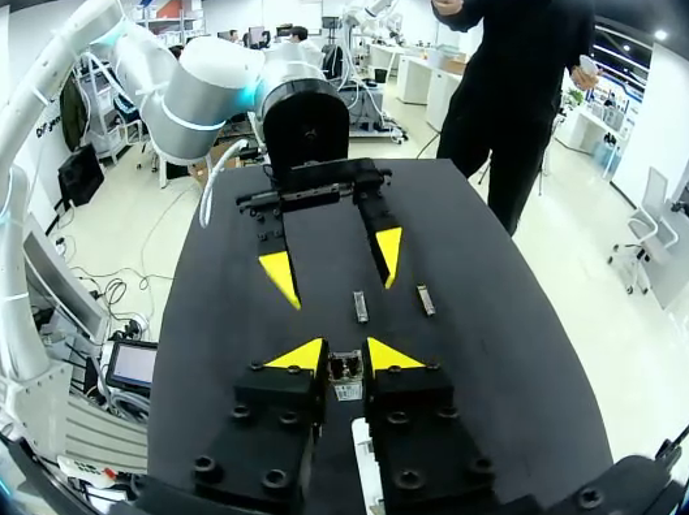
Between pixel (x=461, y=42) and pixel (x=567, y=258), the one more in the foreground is pixel (x=567, y=258).
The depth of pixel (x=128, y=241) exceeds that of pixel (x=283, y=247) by 1.4 m.
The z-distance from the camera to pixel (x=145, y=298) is 1.3 m.
